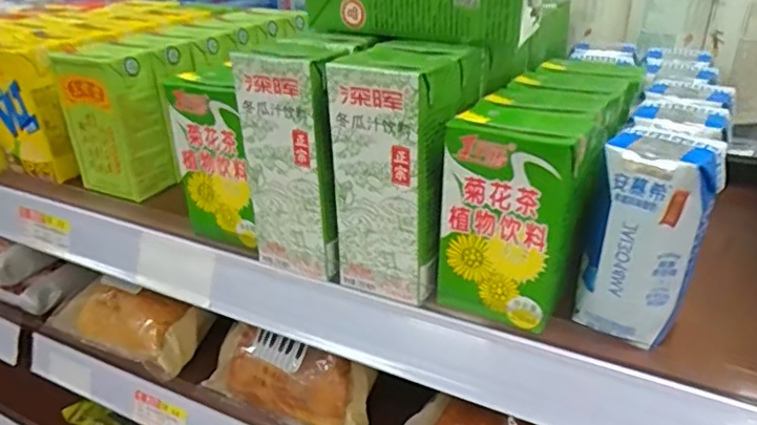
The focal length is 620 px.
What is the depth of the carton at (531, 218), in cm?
33.3
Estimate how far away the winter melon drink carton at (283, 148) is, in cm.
37.5
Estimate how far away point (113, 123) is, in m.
0.459
